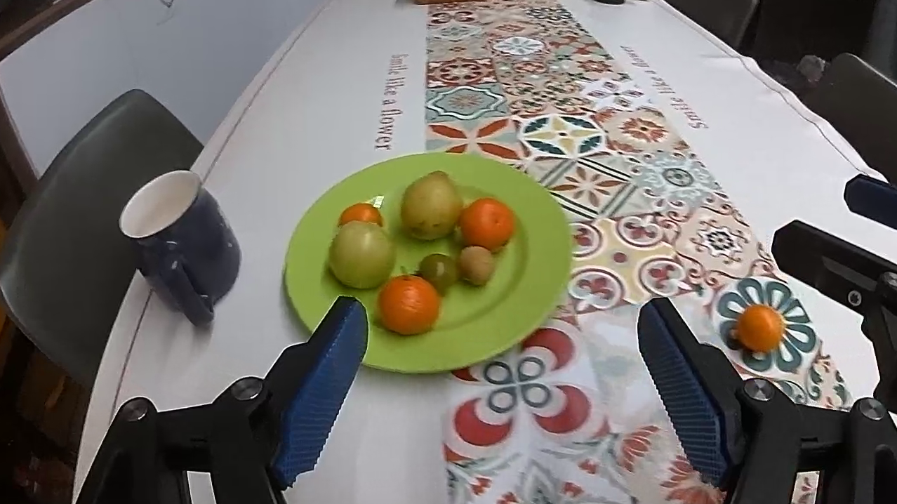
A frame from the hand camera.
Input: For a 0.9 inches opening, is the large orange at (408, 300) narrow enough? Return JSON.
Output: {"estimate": false}
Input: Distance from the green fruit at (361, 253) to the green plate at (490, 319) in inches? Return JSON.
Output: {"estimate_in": 3.9}
